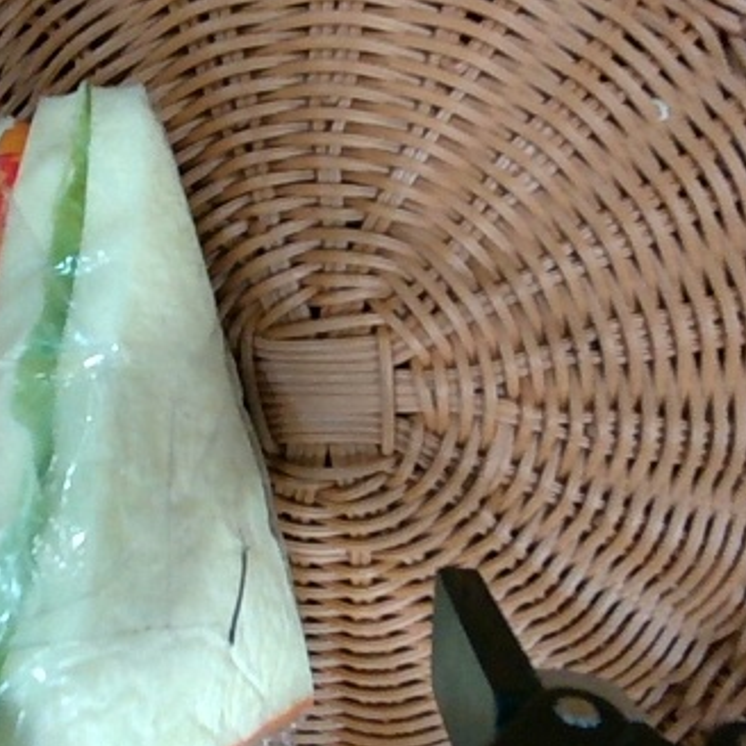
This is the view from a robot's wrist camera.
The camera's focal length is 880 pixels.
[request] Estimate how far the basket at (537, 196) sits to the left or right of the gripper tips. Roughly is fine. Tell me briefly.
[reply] Estimate: 7 centimetres right.
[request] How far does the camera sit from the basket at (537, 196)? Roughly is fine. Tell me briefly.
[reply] Estimated at 19 centimetres.
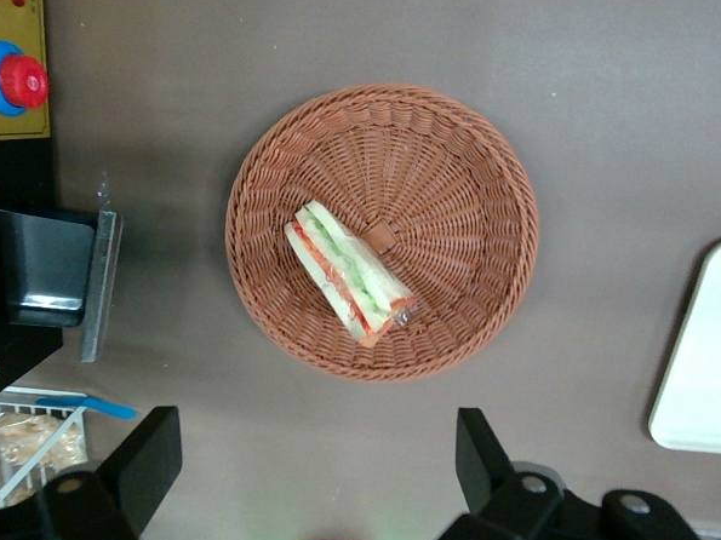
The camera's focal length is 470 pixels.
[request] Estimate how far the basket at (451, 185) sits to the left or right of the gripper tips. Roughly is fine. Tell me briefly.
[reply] Estimate: 11 centimetres right.
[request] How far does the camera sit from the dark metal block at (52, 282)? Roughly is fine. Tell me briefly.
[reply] Estimated at 45 centimetres.
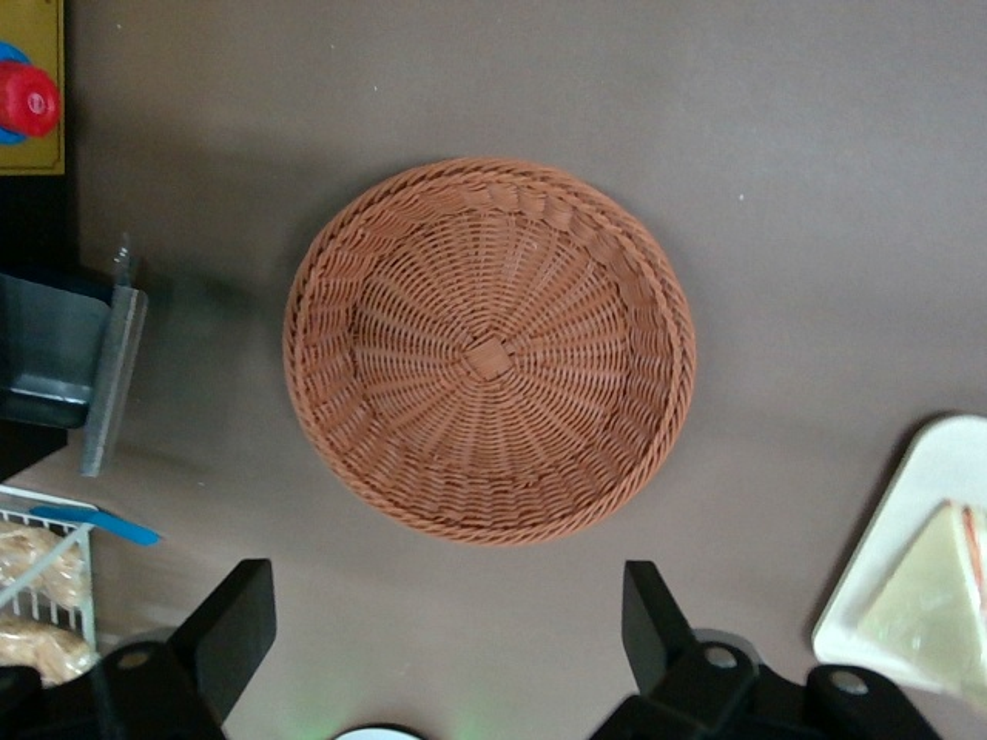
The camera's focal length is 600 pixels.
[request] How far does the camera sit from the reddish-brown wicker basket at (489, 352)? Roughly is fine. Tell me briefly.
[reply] Estimated at 46 centimetres.
